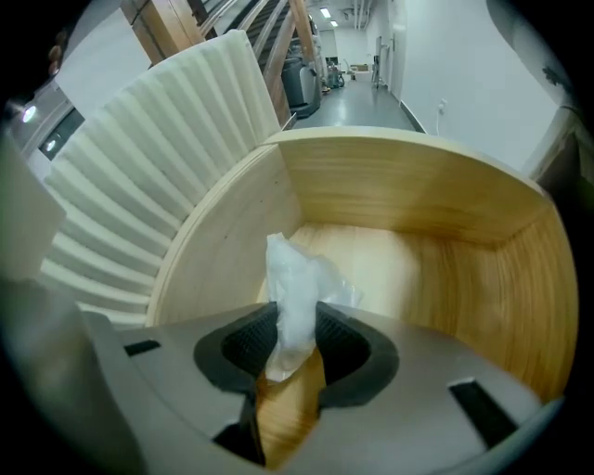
In camera coordinates, point (311, 288) has a depth of 4 inches.
The range from the camera to point (303, 123) is 51 inches.
The camera sees point (388, 123) at a depth of 42 inches.
Comparing point (240, 329) and point (303, 352), the smaller distance from the camera belongs to point (240, 329).
The distance between the lens and point (393, 121) is 42 inches.
From where the picture was taken, point (378, 118) is about 45 inches away.
The distance separating point (393, 121) and point (303, 352) is roughly 77 inches.
